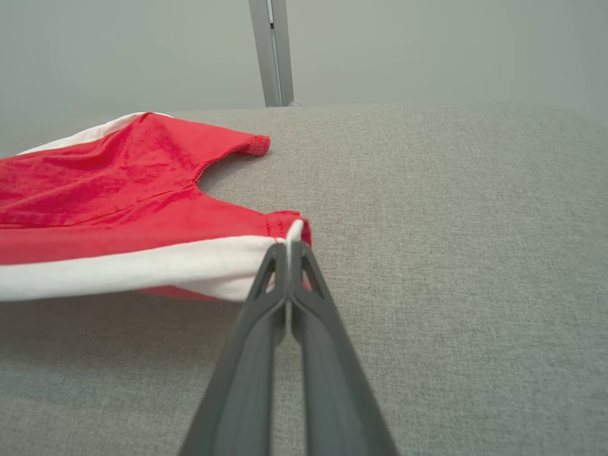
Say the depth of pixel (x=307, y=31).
Close to 64.1 centimetres.

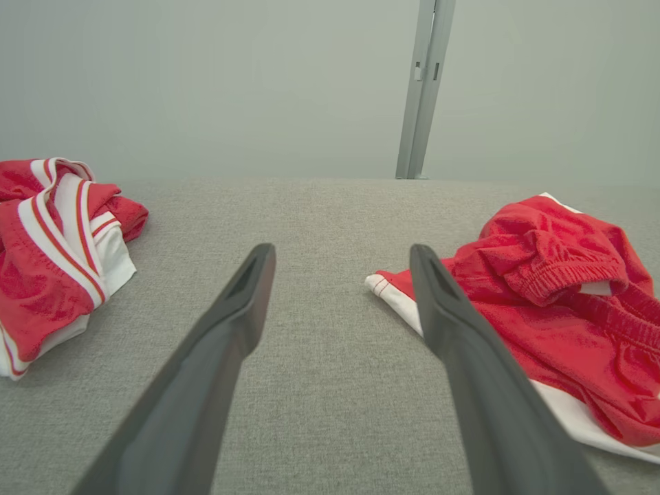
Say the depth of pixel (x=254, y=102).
Close to 61.9 centimetres.

